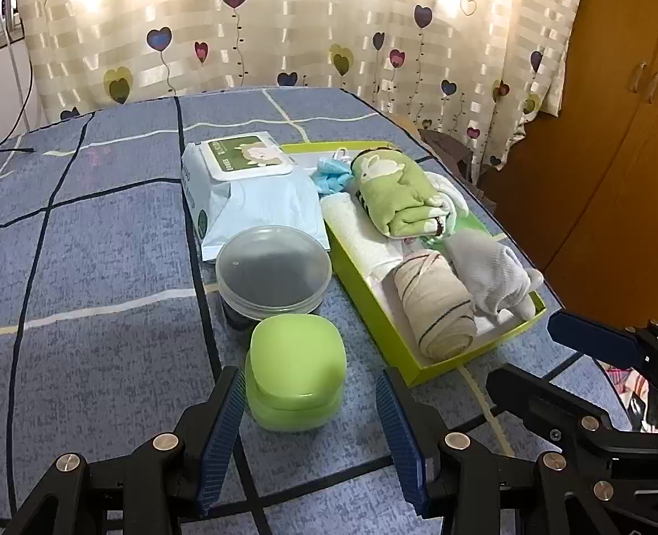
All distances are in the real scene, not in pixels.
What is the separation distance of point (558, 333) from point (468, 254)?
0.399 ft

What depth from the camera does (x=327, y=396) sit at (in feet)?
0.504

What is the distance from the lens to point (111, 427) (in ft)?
0.533

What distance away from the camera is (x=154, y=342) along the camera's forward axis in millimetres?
210

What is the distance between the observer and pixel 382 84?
764 mm

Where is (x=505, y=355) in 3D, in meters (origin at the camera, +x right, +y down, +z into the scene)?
(0.150, 0.071, 0.253)

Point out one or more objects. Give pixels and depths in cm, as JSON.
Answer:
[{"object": "table", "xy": [32, 276], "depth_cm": 22.2}, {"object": "tub", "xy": [296, 373], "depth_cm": 15.5}, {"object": "blue checked bench", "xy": [88, 304], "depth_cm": 21.7}, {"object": "wipes pack", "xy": [249, 193], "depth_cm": 23.6}, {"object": "jar", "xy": [274, 271], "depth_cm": 20.2}]

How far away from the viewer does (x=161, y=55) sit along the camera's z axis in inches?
18.66

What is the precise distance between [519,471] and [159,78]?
69.3 cm

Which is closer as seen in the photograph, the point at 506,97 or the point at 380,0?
the point at 380,0

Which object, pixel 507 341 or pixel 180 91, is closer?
pixel 507 341

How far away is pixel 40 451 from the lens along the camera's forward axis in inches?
5.28

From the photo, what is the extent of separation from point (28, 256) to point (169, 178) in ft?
0.584

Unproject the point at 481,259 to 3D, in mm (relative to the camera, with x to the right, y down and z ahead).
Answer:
(122, -7, 255)

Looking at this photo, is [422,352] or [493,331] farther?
[493,331]

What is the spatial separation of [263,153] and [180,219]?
0.332ft

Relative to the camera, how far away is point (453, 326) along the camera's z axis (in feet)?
0.697

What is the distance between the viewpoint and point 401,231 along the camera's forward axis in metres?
0.245
